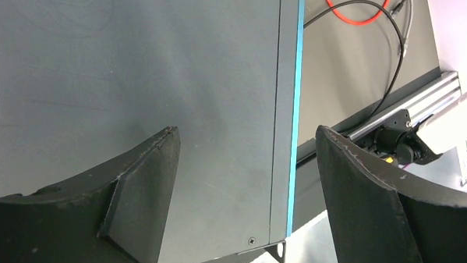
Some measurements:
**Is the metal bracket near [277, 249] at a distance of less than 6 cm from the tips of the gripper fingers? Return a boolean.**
False

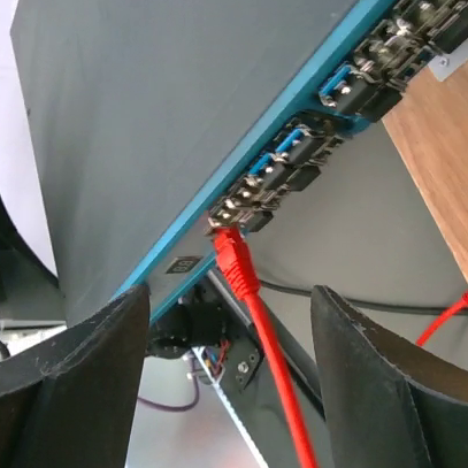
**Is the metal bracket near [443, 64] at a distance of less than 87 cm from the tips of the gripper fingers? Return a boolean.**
True

